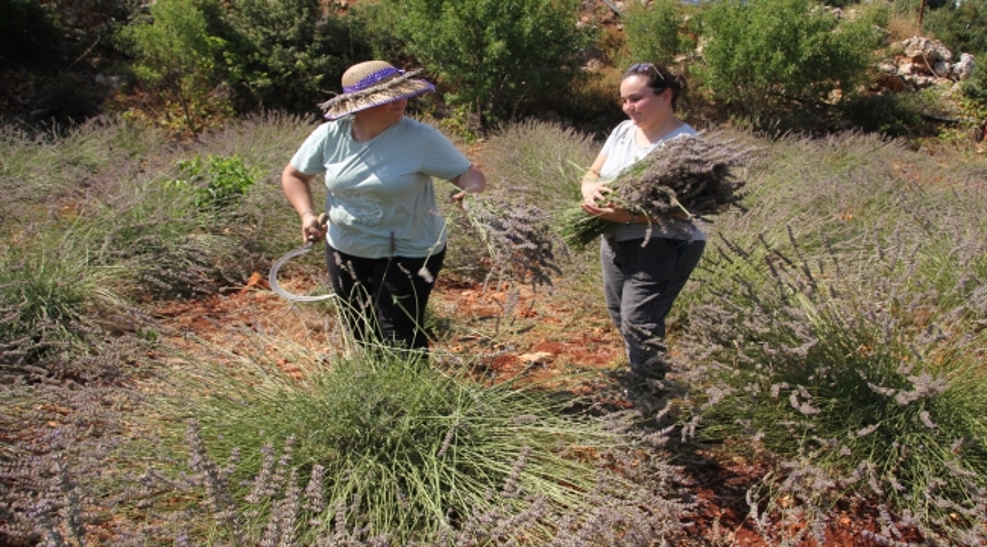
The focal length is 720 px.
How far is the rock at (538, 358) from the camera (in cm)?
413.7
